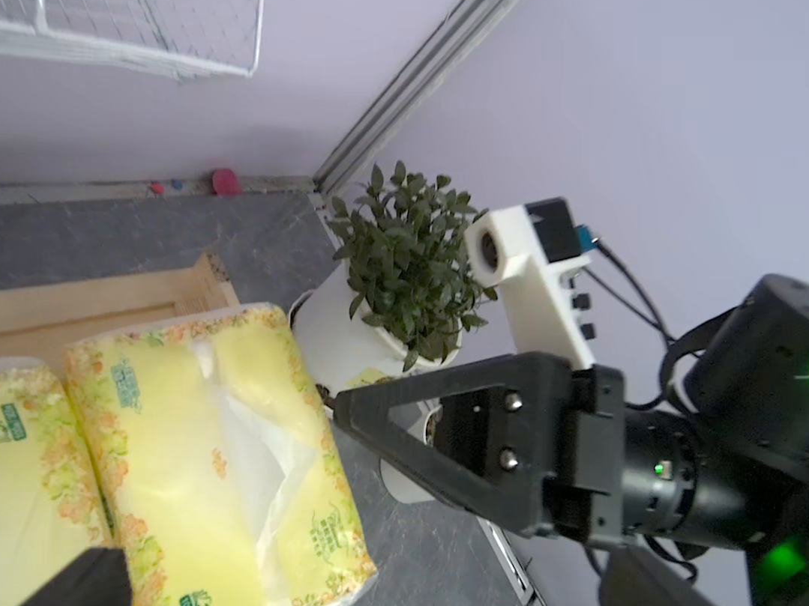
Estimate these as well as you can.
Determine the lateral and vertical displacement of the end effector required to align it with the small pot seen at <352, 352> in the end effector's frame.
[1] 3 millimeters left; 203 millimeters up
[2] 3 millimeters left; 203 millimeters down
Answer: 2
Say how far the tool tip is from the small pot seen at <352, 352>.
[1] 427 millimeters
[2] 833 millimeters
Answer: 1
